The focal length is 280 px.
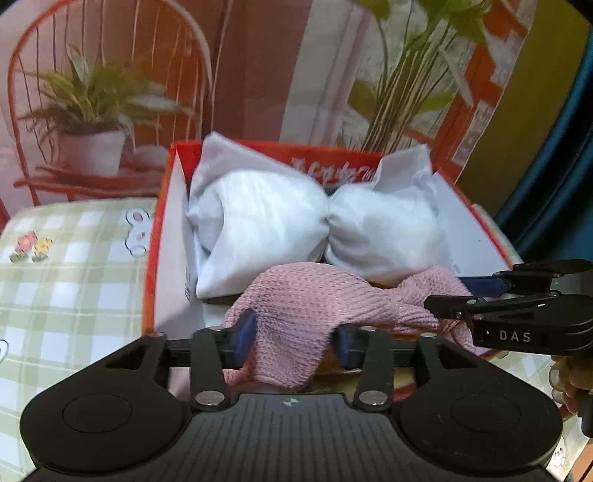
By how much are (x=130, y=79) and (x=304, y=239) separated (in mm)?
354

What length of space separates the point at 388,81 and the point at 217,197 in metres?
0.336

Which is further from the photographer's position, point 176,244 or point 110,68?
point 110,68

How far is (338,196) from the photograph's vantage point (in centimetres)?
23.3

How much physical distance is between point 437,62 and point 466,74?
2.69 inches

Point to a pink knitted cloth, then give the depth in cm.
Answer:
(333,296), 14.2 cm

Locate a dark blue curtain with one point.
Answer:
[570,148]

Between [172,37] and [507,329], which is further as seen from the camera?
[172,37]

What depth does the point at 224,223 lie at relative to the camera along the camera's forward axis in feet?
0.601

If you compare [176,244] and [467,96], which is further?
[467,96]

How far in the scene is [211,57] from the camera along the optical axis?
29.9 cm

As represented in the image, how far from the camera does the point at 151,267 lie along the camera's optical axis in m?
0.138

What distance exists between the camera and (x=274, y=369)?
143 millimetres

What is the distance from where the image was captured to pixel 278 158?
0.253m

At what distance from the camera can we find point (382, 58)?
1.047 ft

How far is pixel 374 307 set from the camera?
6.00 inches

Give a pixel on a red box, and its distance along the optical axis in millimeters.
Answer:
[155, 259], 142 millimeters

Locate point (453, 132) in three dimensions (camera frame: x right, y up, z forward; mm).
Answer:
(309, 222, 421)

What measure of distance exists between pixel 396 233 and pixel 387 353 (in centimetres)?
15.5

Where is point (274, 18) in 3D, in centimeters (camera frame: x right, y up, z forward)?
(-2.1, 30.4, 26.7)

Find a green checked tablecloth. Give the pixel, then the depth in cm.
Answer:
(66, 289), 23.1 cm
